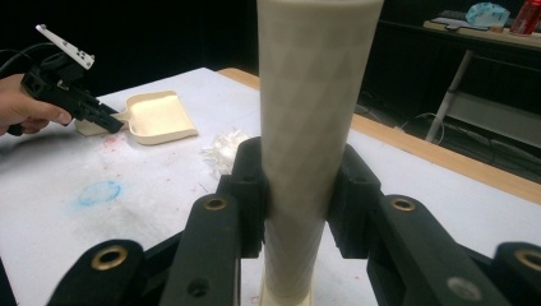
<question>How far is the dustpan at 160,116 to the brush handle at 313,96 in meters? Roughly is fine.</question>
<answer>0.51 metres</answer>
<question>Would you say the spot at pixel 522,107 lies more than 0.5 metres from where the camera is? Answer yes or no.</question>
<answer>yes</answer>
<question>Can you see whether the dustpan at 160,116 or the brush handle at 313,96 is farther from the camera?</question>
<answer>the dustpan</answer>
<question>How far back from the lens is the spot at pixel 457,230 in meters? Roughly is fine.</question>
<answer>0.33 metres</answer>
